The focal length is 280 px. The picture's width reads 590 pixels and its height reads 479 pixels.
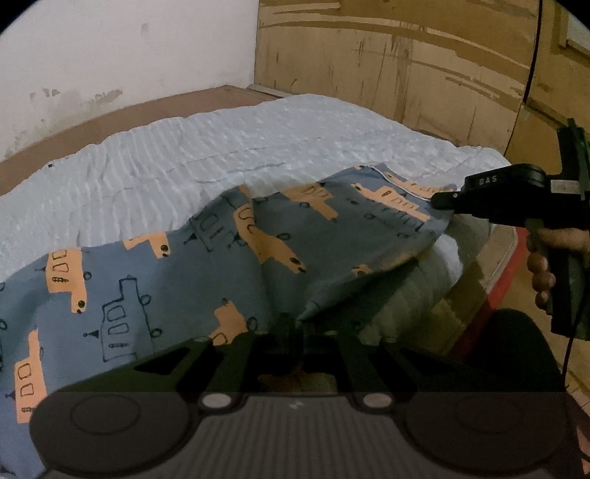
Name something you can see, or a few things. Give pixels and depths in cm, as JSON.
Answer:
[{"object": "pale quilted bedcover", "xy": [221, 155], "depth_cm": 40.1}, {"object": "pants", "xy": [155, 287], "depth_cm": 19.1}]

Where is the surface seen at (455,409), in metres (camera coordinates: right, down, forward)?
(0.037, 0.037, 0.050)

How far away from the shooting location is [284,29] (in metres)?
0.964

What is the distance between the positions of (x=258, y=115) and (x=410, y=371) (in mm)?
624

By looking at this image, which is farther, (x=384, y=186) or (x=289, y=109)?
(x=289, y=109)

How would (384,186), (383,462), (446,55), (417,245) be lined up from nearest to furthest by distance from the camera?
(383,462) < (417,245) < (384,186) < (446,55)

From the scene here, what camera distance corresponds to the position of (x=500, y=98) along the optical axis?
0.485m

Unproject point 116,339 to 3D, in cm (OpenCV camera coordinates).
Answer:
(-12.7, 5.9, 15.4)

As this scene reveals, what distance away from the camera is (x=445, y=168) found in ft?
1.397

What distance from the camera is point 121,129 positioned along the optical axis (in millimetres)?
716

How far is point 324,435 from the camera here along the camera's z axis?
0.047 meters

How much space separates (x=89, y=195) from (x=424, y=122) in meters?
0.870

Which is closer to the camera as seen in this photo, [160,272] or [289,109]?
[160,272]

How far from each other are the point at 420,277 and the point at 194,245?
0.190m

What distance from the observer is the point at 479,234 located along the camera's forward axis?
0.286 metres

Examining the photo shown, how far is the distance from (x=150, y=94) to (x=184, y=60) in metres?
0.240

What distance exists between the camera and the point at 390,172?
353mm

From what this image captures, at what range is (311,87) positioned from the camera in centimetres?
102.2
